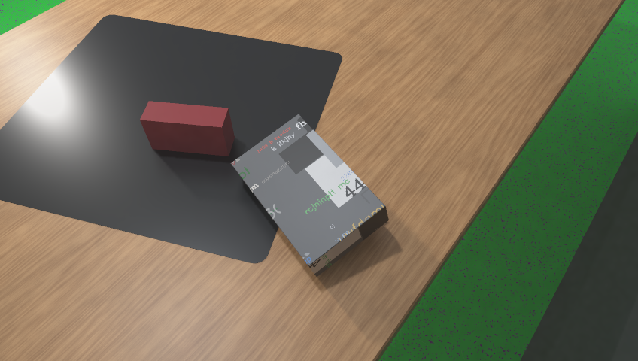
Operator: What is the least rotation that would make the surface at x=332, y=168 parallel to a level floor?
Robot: 15 degrees
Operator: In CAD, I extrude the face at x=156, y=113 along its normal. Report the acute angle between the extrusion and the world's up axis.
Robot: 0 degrees
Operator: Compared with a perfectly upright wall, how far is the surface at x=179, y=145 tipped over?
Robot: 0 degrees
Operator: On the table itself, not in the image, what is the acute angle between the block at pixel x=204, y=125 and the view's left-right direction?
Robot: 7 degrees
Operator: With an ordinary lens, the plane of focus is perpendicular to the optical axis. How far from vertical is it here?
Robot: 53 degrees
